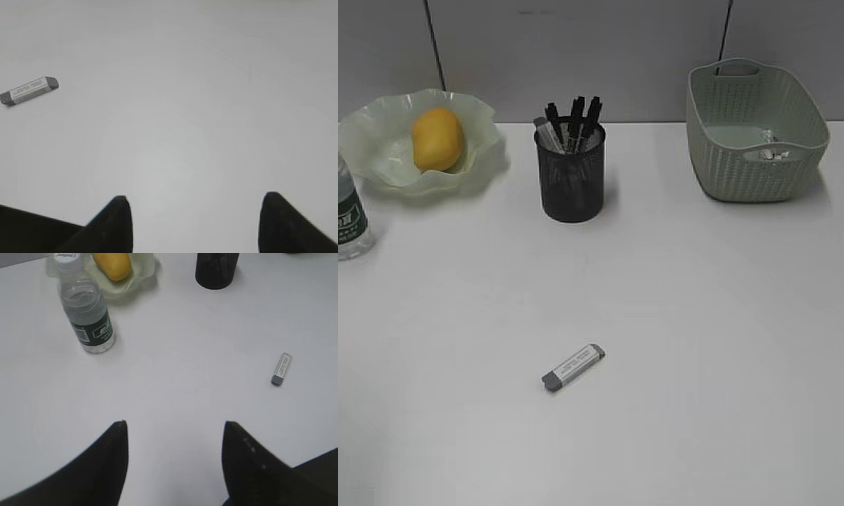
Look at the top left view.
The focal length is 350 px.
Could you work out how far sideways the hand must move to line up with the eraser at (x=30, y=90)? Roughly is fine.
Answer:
Left by 192 mm.
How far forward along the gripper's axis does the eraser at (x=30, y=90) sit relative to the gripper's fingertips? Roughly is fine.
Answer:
312 mm.
